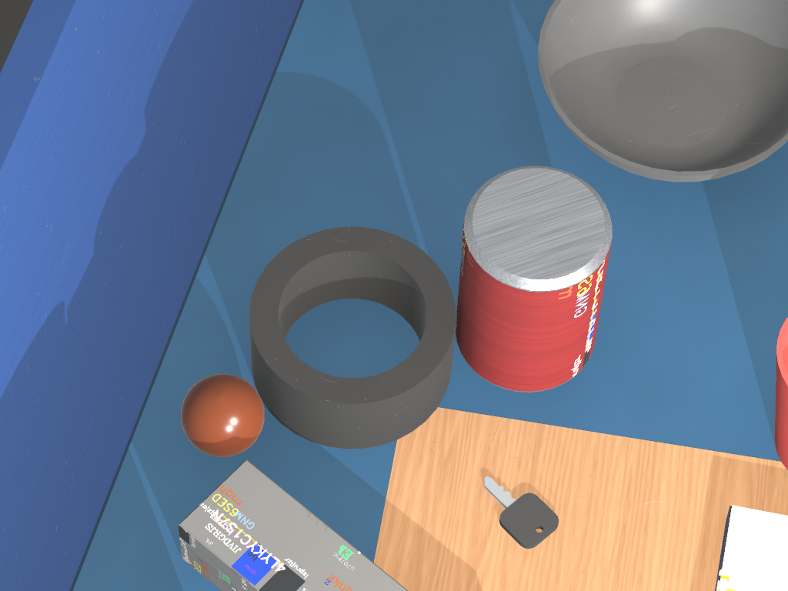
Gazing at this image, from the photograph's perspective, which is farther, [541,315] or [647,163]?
[647,163]

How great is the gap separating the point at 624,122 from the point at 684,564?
26.9 centimetres

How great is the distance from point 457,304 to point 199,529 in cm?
19.0

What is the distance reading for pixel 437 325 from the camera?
144.5cm

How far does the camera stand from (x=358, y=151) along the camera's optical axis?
155.8 cm

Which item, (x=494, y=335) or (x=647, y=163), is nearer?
(x=494, y=335)

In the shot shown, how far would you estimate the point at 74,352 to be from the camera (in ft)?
5.190

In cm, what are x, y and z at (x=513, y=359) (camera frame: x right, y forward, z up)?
(6.1, 145.0, -3.3)

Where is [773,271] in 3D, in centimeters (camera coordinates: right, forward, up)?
(20.5, 152.3, 1.3)

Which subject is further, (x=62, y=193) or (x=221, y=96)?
(x=221, y=96)

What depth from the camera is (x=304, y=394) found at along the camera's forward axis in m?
1.424

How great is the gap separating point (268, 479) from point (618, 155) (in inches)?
11.20

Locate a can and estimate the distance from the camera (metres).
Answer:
[532,278], 1.388 metres

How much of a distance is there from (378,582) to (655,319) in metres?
0.231

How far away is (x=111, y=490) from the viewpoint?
1.446m

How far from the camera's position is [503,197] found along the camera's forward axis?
4.634 ft

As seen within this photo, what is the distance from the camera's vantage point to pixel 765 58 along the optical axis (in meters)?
1.576

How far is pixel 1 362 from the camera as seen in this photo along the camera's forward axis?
1.435m
